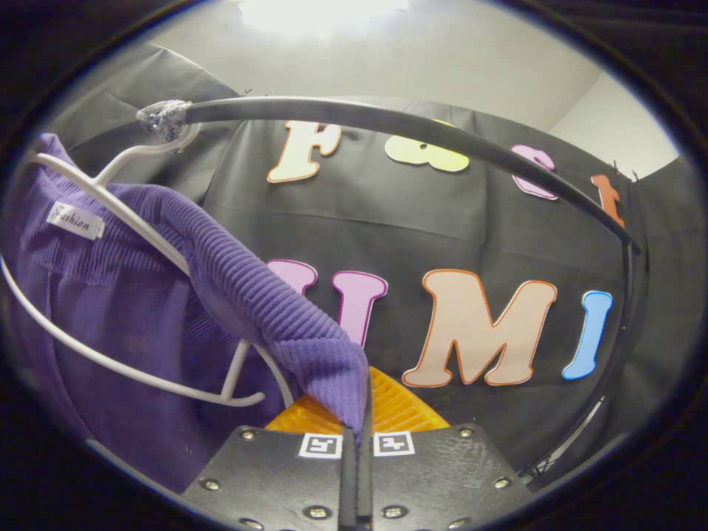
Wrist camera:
How far apart are the surface at (281, 239) and the surface at (297, 159) in real space, point to point in centimetres?
29.7 cm
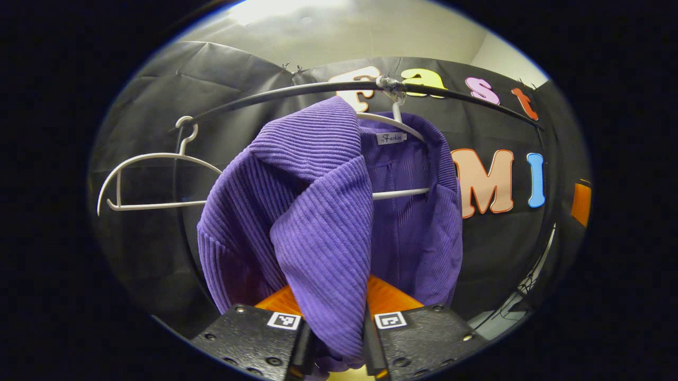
How far apart are the surface at (327, 186) and the surface at (438, 88) in real space, point to point in centimetres?
25.0 cm
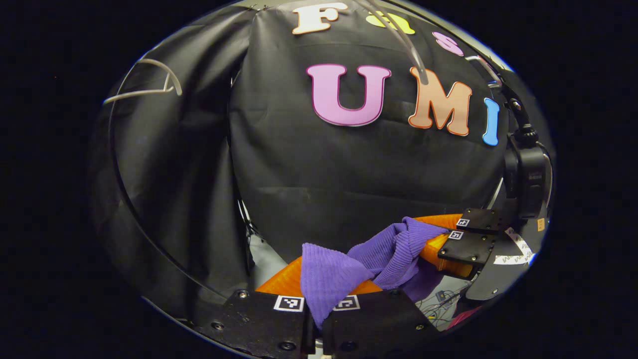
How far apart are the surface at (333, 196) and the surface at (334, 73) in real space, point to point in centimetres?
56.7 cm
